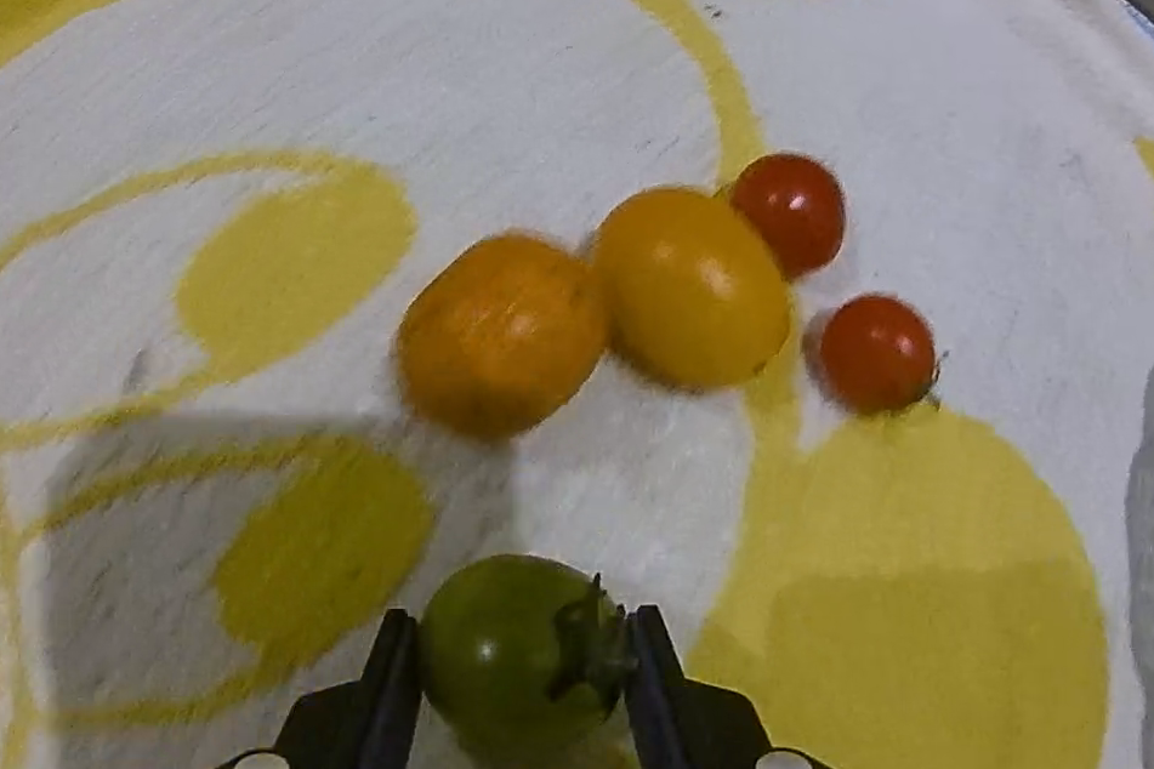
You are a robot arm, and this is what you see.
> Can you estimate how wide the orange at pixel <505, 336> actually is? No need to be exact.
Best guess: 4 centimetres.
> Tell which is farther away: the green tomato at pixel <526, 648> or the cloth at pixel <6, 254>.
the cloth
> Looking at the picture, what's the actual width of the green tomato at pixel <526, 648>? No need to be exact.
It's about 3 centimetres across.
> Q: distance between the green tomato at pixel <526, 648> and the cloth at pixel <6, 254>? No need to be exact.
Around 14 centimetres, point to point.
